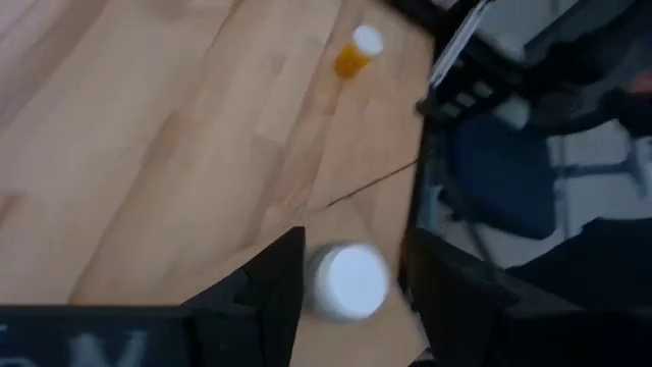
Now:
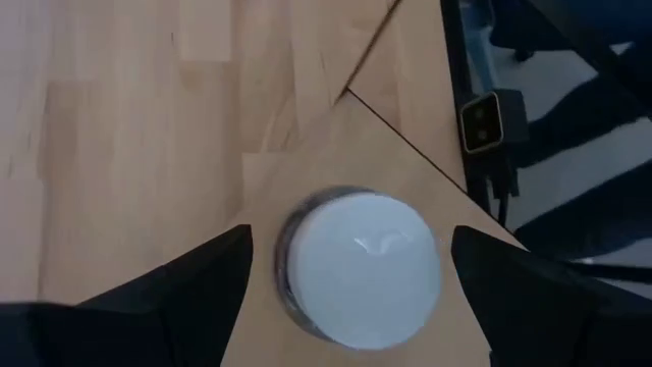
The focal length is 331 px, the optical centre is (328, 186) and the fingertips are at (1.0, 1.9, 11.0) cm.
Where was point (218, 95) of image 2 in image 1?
[268, 163]
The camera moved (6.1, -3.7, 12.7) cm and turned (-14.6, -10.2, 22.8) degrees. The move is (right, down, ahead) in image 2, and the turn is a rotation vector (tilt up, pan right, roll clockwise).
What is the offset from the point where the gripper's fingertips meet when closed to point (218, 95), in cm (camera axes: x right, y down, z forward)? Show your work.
In image 1: (268, 163)
Lens distortion: small
Corrected for the turn = (268, 163) rotated by (14.6, 10.2, -22.8) degrees = (304, 93)
Shift in x = 304 − 218 = 86 px
Pixels from centre = 304 − 328 = -24 px
Depth = (focal length × move right − pixels from centre × move ahead) ÷ shift = (331 × 6.1 − (-24) × 12.7) ÷ 86 = (2019.1 − (-304.8)) ÷ 86 = 2323.9 ÷ 86 = 27.0 cm
Right of the camera = (x − centre x) × depth ÷ focal length = (218 − 328) × 27.0 ÷ 331 = -9.0 cm
Down from the camera = (y − centre y) × depth ÷ focal length = (95 − 186) × 27.0 ÷ 331 = -7.4 cm
From the fingertips = (right, down, depth) − fingertips = (-9.0, -7.4, 27.0) − (1.0, 1.9, 11.0) = (-10.0, -9.3, 16.0) cm
Would closing now pinch that exact spot? no
